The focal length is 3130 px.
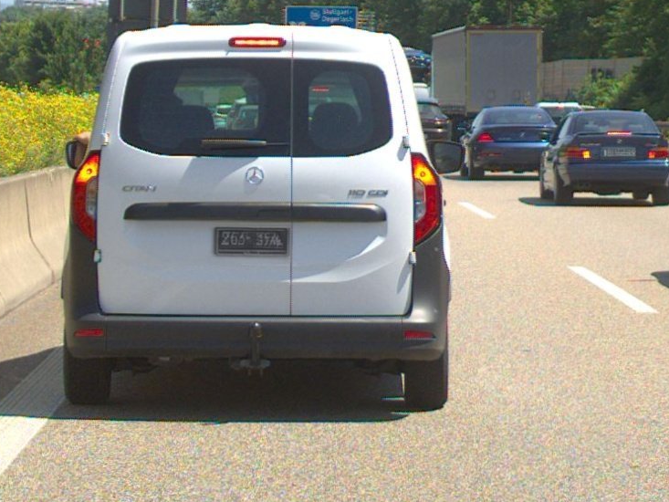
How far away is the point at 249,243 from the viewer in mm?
13617

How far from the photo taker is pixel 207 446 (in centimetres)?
1327

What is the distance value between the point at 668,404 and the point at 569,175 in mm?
32134

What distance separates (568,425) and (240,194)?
76.0 inches

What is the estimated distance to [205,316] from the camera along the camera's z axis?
44.8 ft

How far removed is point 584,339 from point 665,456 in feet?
19.8

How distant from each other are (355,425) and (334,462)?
138 cm

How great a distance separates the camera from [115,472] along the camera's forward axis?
40.8 ft

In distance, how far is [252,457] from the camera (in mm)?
12876

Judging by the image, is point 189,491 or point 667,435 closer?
point 189,491

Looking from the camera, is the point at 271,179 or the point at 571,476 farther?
the point at 271,179

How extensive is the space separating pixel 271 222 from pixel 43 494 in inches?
89.6

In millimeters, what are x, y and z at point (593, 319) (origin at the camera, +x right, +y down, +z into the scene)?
(1729, 460, 20902)

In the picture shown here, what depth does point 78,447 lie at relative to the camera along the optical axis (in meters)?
13.1

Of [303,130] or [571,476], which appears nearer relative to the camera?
[571,476]

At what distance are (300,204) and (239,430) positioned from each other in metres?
1.10

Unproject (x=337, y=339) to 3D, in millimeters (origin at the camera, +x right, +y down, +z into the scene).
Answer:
(13, 384, 13544)

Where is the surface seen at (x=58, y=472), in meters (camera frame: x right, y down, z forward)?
(-1.09, 0.86, 12.37)

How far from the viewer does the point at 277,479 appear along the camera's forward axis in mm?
12156

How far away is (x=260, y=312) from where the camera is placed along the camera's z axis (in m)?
13.6

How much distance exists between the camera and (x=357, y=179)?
1365 centimetres
